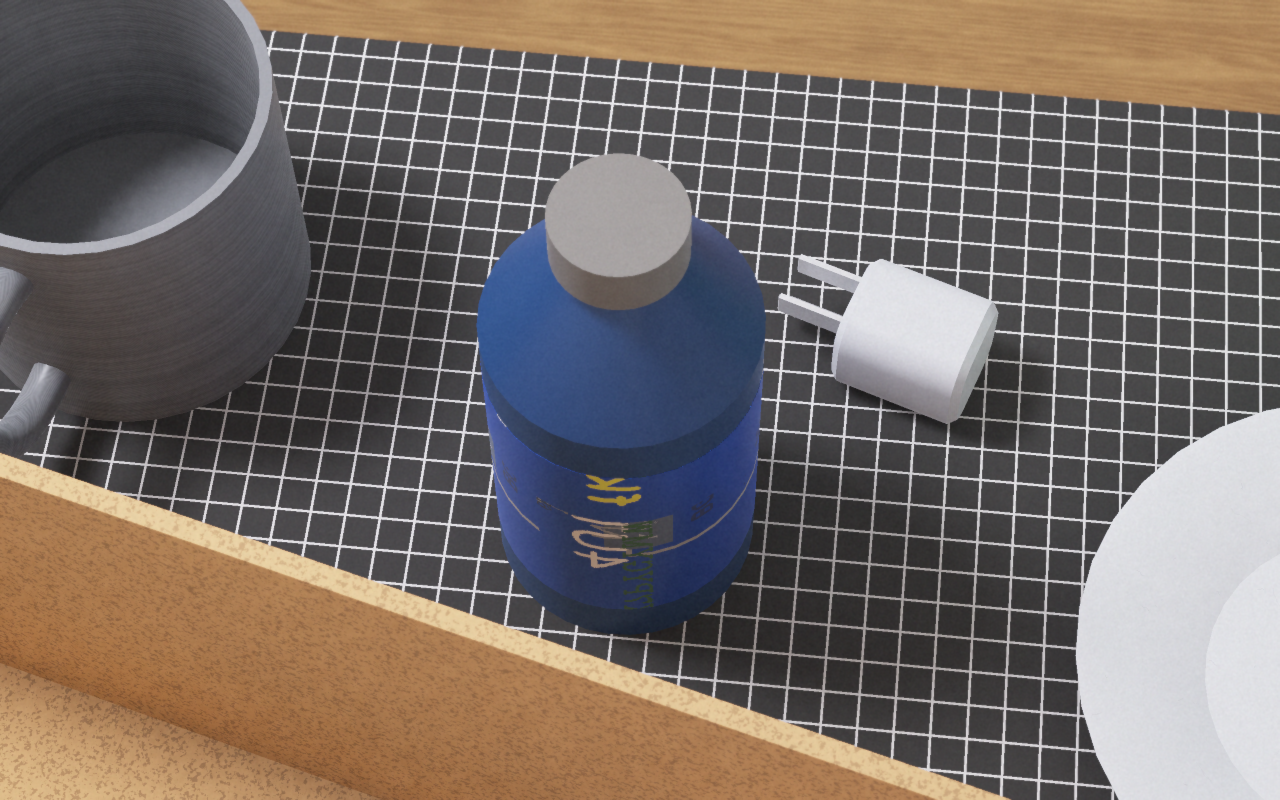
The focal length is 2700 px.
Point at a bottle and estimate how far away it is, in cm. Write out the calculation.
Pixel: (623, 400)
Edge pixels: (483, 387), (761, 400)
Apparent size = √((761 − 483)² + (400 − 387)²) = 278 px
True size ≈ 6.1 cm
Depth = focal length × true size ÷ apparent size = 2700 × 6.1 ÷ 278 = 59.2 cm
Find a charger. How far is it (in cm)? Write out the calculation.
Pixel: (903, 335)
Edge pixels: (858, 388), (905, 268)
Apparent size = √((905 − 858)² + (388 − 268)²) = 129 px
True size ≈ 3.2 cm
Depth = focal length × true size ÷ apparent size = 2700 × 3.2 ÷ 129 = 67.0 cm
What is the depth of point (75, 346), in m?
0.66
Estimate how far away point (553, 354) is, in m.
0.57
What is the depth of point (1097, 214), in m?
0.71
